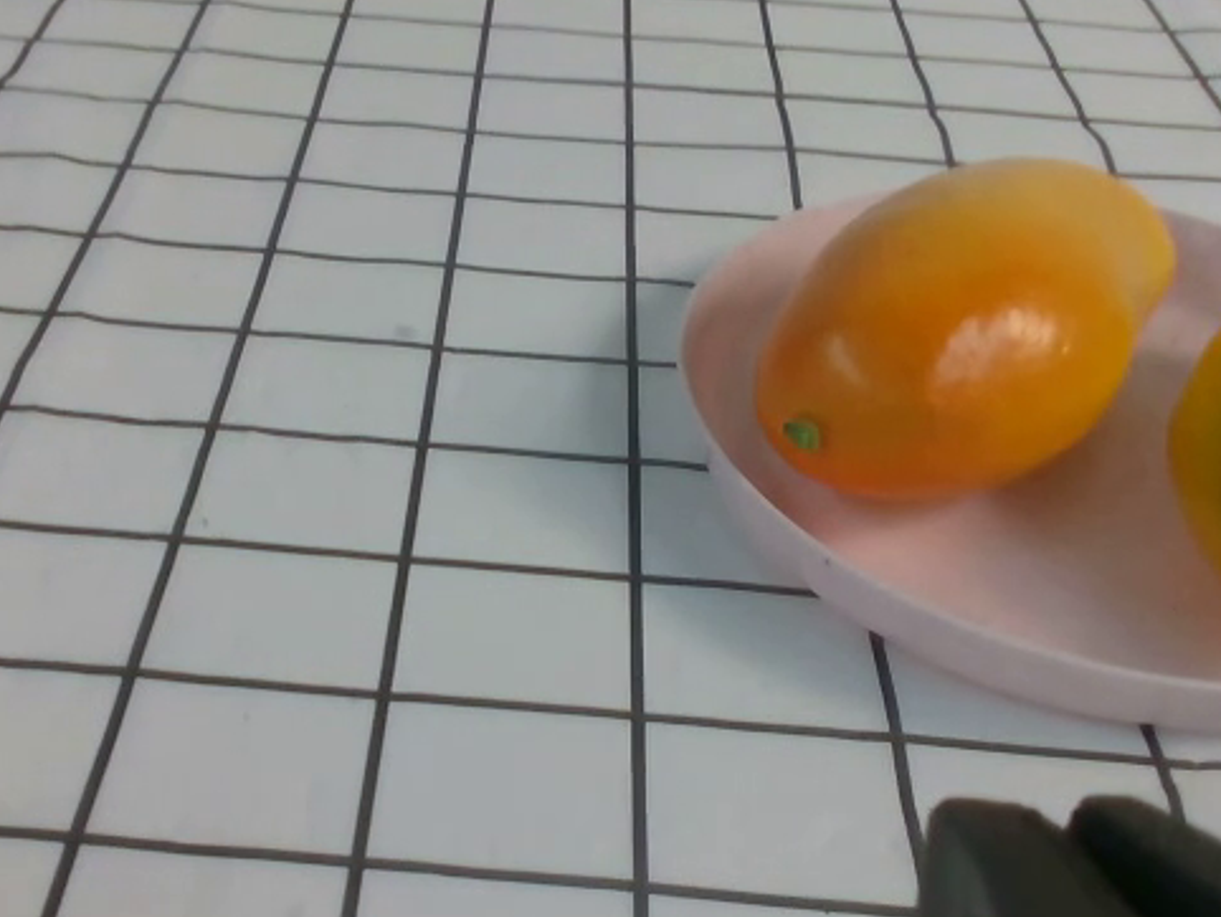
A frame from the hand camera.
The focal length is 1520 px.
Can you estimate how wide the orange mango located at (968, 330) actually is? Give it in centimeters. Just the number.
6.5
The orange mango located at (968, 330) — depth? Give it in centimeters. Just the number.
29.4
